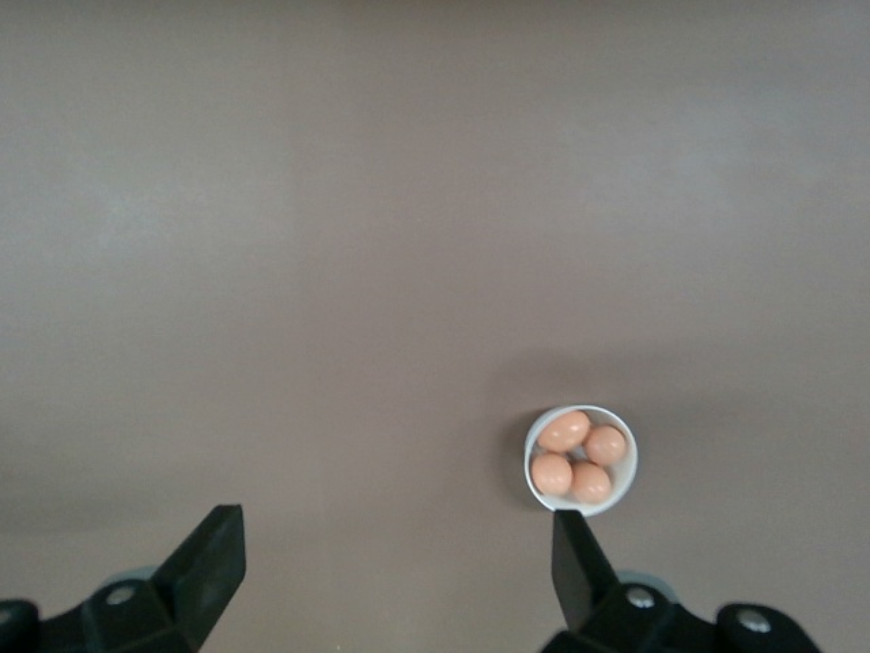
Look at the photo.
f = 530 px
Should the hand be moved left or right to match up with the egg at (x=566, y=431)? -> Right
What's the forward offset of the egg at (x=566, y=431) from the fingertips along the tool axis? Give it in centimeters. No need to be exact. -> 37 centimeters
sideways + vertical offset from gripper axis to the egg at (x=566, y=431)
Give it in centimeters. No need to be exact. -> Right 15 centimeters and down 9 centimeters
